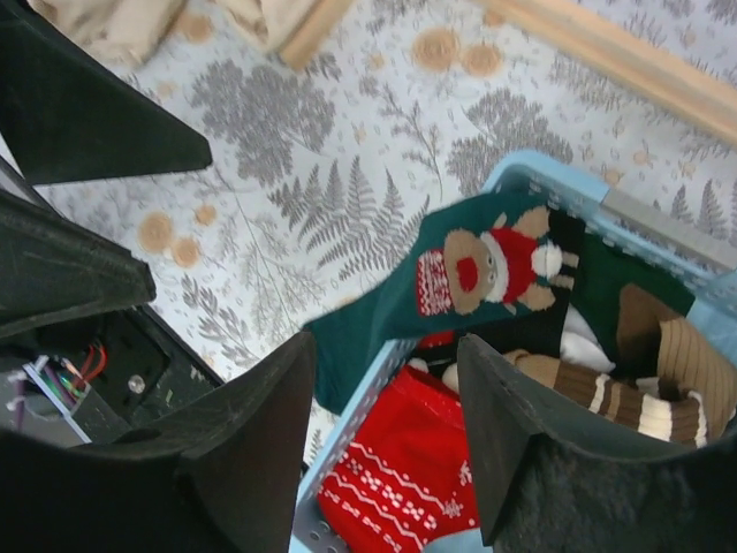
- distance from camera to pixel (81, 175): 20.6 centimeters
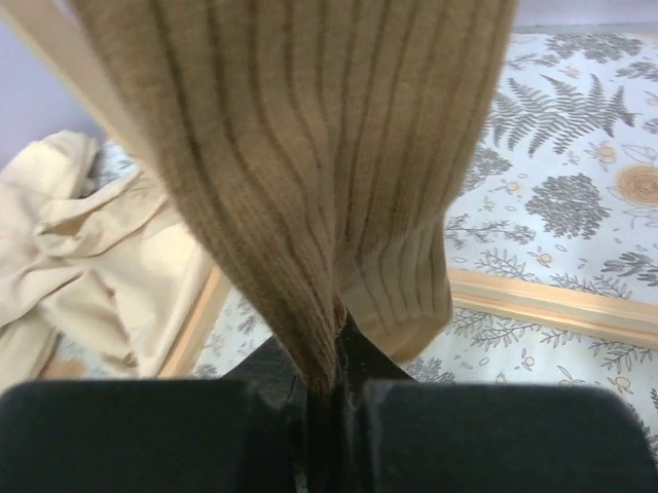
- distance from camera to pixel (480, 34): 7.5 centimeters
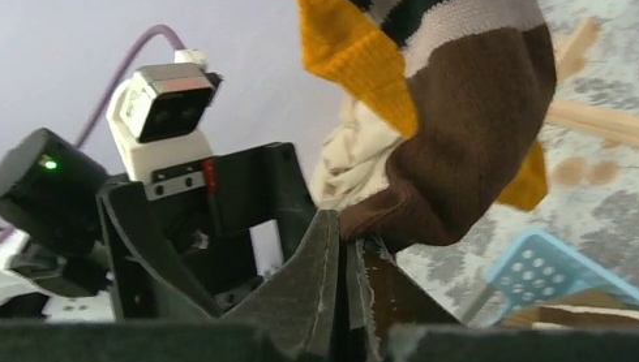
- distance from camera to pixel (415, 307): 8.3 centimeters
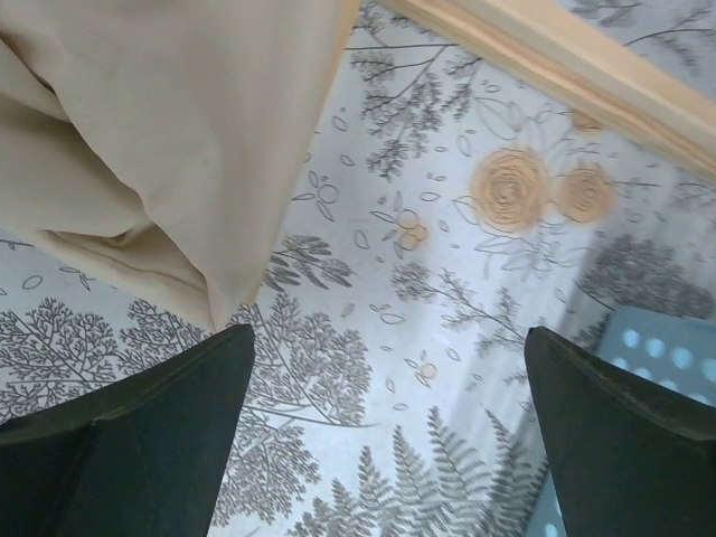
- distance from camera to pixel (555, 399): 11.8 centimeters
